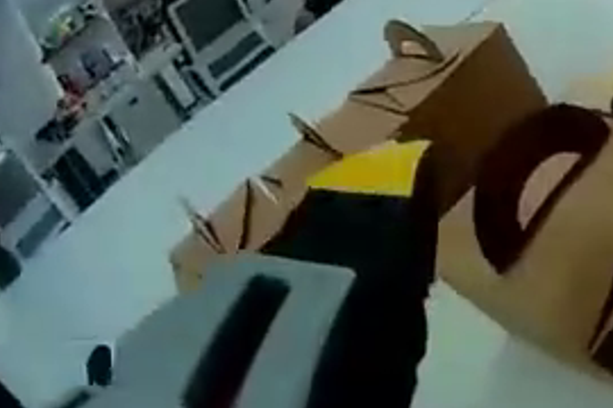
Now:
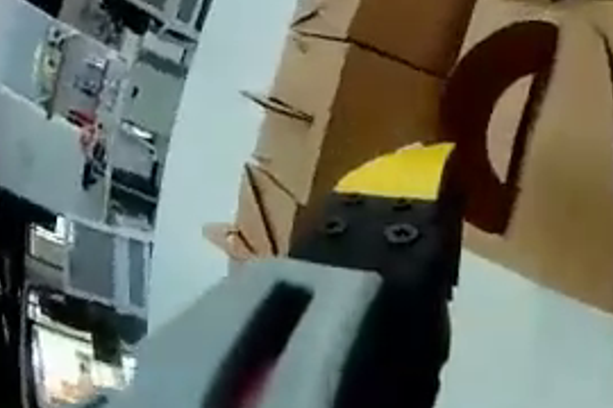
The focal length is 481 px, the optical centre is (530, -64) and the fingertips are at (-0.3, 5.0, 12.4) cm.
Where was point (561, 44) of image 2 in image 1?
[609, 141]
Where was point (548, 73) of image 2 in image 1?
[590, 160]
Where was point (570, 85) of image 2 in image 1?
[608, 173]
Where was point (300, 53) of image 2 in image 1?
[356, 110]
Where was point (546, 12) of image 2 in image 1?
[602, 116]
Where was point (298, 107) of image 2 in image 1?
[334, 146]
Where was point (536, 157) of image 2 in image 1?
[557, 217]
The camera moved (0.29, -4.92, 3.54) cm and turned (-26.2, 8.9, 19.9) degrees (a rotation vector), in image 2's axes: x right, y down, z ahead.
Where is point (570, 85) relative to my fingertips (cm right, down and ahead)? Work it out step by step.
Match in image 1: (608, 173)
Lens distortion: noticeable, but triangulation still works here
With the camera's turn undone = (608, 173) rotated by (26.2, -8.9, -19.9) degrees = (561, -85)
Parallax in y = -85 - 85 = -170 px
Pixels from centre = -85 - (-64) = -21 px
Depth = (focal length * move down - pixels from centre * move ahead) / parallax = (481 * (-4.92) - (-21) * 3.54) / (-170) = (-2366.52 - (-74.34)) / (-170) = -2292.18 / (-170) = 13.5 cm
Right of the camera = (x - centre x) * depth / focal length = (570 - 530) * 13.5 / 481 = 1.1 cm
Down from the camera = (y - centre y) * depth / focal length = (85 - (-64)) * 13.5 / 481 = 4.2 cm
Offset = (right, down, depth) - fingertips = (1.1, 4.2, 13.5) - (-0.3, 5.0, 12.4) = (1.4, -0.8, 1.1) cm
Would the fingertips close on that exact spot? maybe
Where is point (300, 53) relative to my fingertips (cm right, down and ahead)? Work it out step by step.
Match in image 1: (356, 110)
Lens distortion: too large to triangulate
Estimated depth: about 26.9 cm
Right of the camera: about -14.3 cm
Down from the camera: about 7.2 cm
Offset = (right, down, depth) - fingertips = (-14.3, 7.2, 26.9) - (-0.3, 5.0, 12.4) = (-14.0, 2.2, 14.5) cm
Would the fingertips close on that exact spot? no
